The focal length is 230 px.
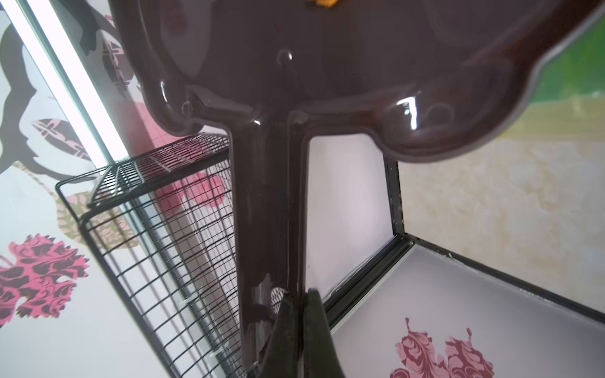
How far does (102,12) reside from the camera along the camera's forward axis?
21.6cm

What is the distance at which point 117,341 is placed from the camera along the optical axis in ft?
0.903

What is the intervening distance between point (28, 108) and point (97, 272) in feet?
0.536

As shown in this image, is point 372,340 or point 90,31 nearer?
point 90,31

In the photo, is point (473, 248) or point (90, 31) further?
point (473, 248)

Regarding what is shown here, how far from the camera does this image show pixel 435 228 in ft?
1.499

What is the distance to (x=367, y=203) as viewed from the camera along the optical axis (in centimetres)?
49.6

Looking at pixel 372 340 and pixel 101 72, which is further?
pixel 372 340

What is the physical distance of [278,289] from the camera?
0.336ft

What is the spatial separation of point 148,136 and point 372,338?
0.450 metres

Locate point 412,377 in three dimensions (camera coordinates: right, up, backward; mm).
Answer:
(163, -261, -364)

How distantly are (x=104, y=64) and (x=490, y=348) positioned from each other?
613 mm

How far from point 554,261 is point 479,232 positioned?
0.086 m

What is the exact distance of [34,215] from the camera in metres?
0.217

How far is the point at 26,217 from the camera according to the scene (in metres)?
0.214

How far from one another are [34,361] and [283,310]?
330mm

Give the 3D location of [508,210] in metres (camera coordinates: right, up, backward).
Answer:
(0.299, -0.028, -0.346)

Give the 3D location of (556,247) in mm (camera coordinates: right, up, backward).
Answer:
(337, -72, -320)

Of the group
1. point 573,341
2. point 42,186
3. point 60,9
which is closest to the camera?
point 60,9

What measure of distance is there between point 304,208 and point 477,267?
1.718ft

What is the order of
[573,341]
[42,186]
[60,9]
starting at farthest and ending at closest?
[573,341]
[42,186]
[60,9]

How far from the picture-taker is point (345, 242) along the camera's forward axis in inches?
18.96

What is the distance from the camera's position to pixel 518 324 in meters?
0.389
